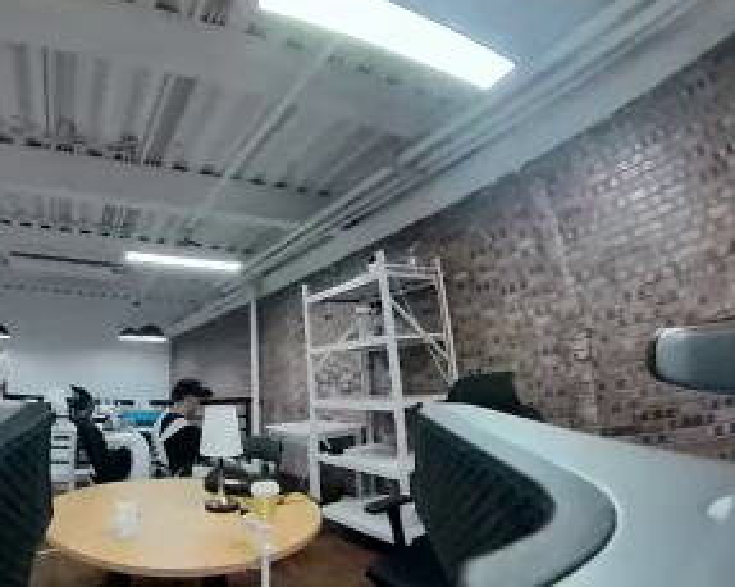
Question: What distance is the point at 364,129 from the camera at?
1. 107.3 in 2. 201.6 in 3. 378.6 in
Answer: 1.

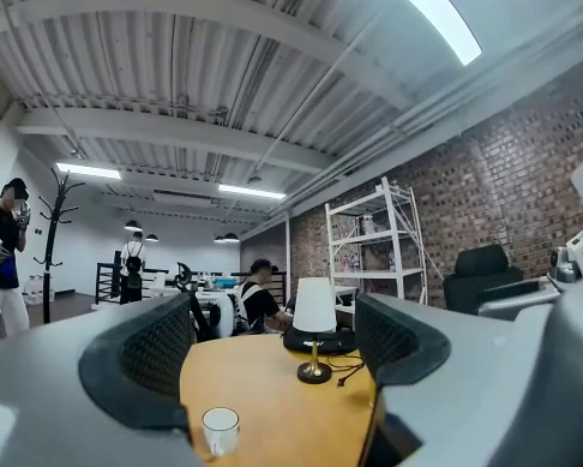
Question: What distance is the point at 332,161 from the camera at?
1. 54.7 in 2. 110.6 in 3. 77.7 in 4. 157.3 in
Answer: 2.

